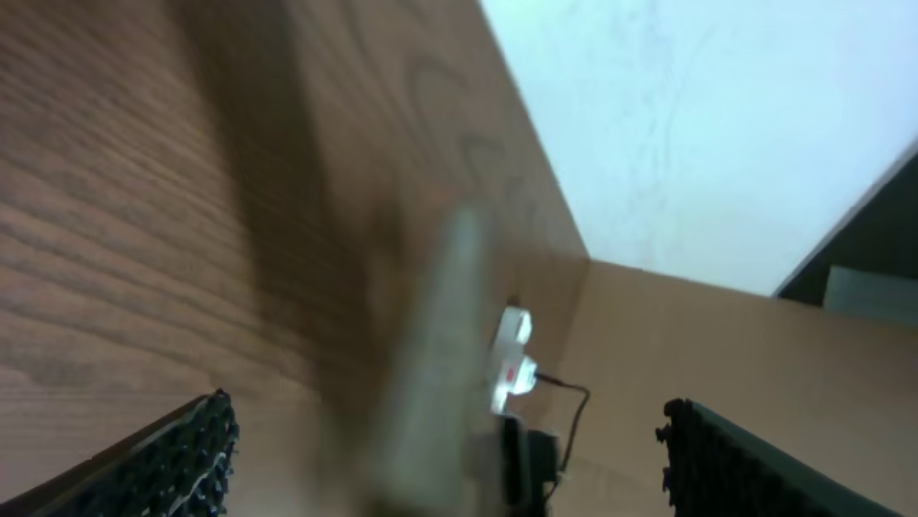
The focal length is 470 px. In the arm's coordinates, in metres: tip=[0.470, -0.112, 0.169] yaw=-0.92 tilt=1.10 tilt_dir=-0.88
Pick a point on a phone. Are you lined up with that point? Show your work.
Phone: at (436, 358)
Going straight down, the gripper lands at: (25, 257)
Gap right in the picture: about 0.288 m
Gap up in the picture: about -0.228 m
Picture right, in the arm's axes = (cos(yaw), sin(yaw)) = (cos(-0.92), sin(-0.92)) = (0.606, -0.796)
Picture up, in the arm's axes = (-sin(yaw), cos(yaw)) = (0.796, 0.606)
Move = gap right * picture right + gap up * picture up = 0.288 * (0.606, -0.796) + (-0.228) * (0.796, 0.606) = (-0.007, -0.367) m
Target = tip + move = (0.470, -0.112) + (-0.007, -0.367) = (0.463, -0.479) m
Length of the move = sqrt((-0.007)^2 + (-0.367)^2) = 0.367 m
Lined up (within 0.02 m)? 0.367 >= 0.02, so no
